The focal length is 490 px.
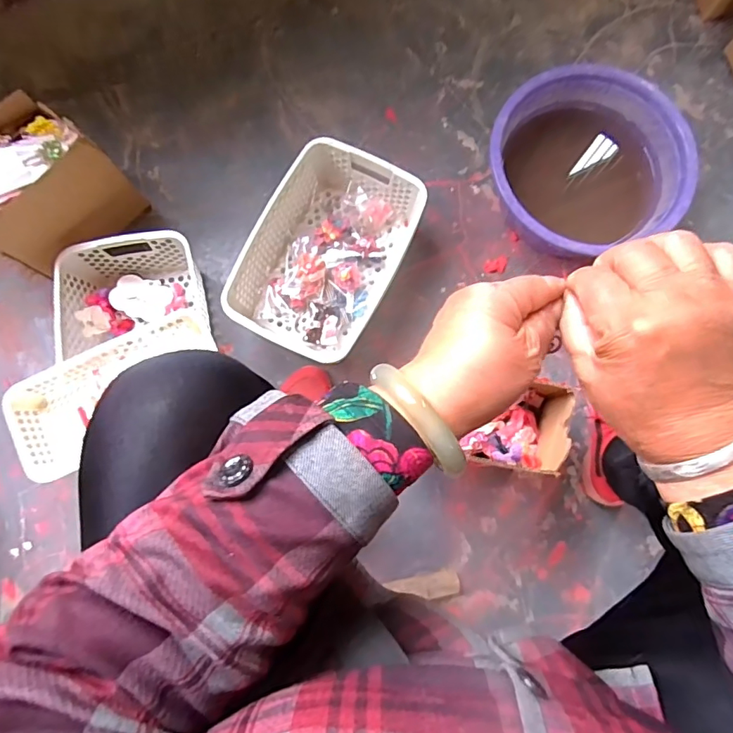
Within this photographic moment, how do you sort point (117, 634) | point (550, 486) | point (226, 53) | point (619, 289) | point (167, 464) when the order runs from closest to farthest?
point (117, 634) → point (619, 289) → point (167, 464) → point (550, 486) → point (226, 53)

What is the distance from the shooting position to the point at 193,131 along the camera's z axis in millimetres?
831

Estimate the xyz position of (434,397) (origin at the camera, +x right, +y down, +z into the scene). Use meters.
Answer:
(0.035, 0.016, 0.254)

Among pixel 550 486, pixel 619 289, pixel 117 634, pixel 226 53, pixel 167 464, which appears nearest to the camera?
pixel 117 634

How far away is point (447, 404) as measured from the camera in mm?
252

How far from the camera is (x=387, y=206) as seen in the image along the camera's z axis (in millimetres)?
772

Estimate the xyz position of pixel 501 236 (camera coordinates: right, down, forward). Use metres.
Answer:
(0.220, -0.212, 0.802)

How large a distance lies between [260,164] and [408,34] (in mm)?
355

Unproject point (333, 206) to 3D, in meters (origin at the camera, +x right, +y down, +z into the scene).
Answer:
(-0.054, -0.259, 0.798)

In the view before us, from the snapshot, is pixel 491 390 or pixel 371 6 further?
pixel 371 6

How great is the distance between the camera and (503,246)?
2.617 feet

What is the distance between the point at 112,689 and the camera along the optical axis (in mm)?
205

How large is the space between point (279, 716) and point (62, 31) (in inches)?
42.66

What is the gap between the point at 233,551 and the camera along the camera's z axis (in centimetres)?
22.8

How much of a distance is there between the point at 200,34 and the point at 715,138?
0.91m

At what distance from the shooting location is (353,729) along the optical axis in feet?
0.66

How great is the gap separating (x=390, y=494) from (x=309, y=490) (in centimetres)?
4.1

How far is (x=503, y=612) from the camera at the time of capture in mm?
699

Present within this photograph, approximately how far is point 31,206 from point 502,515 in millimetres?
772

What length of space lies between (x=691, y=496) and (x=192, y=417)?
265 millimetres

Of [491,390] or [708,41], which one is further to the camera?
[708,41]

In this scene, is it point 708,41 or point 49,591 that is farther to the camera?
point 708,41

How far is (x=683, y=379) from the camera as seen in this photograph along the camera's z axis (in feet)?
0.74
